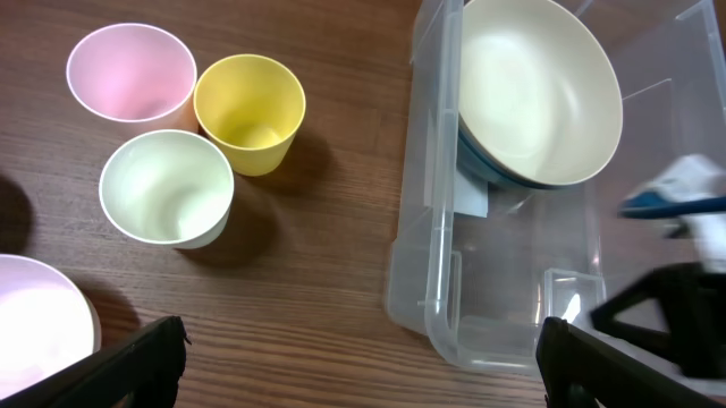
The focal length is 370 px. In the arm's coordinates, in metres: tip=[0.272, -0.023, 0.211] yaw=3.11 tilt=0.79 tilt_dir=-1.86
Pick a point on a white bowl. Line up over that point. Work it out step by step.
White bowl: pixel (540, 102)
Going straight down, the gripper lands at: (293, 323)
Offset right in the picture ≈ 0.235 m
Offset up in the picture ≈ 0.222 m
Picture right, in the arm's axes = (cos(yaw), sin(yaw)) = (cos(3.11), sin(3.11)) = (-1.000, 0.032)
Picture up, in the arm's axes = (-sin(yaw), cos(yaw)) = (-0.032, -1.000)
Move = offset right · picture right + offset up · picture up = 0.235 · (-1.000, 0.032) + 0.222 · (-0.032, -1.000) = (-0.242, -0.214) m
Target = tip + move = (0.272, -0.023) + (-0.242, -0.214) = (0.030, -0.237) m
Distance to move = √((-0.242)² + (-0.214)²) = 0.323 m
Lined up to begin with (within 0.02 m)? 0.323 ≥ 0.02, so no
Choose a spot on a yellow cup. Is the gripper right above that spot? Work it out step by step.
Yellow cup: pixel (247, 94)
Going straight down, the gripper lands at: (293, 323)
Offset right in the picture ≈ -0.053 m
Offset up in the picture ≈ 0.180 m
Picture right, in the arm's axes = (cos(yaw), sin(yaw)) = (cos(3.11), sin(3.11)) = (-1.000, 0.032)
Picture up, in the arm's axes = (-sin(yaw), cos(yaw)) = (-0.032, -1.000)
Move = offset right · picture right + offset up · picture up = -0.053 · (-1.000, 0.032) + 0.180 · (-0.032, -1.000) = (0.047, -0.182) m
Target = tip + move = (0.272, -0.023) + (0.047, -0.182) = (0.319, -0.205) m
Distance to move = √(0.047² + (-0.182)²) = 0.188 m
Lined up (within 0.02 m)? 0.188 ≥ 0.02, so no
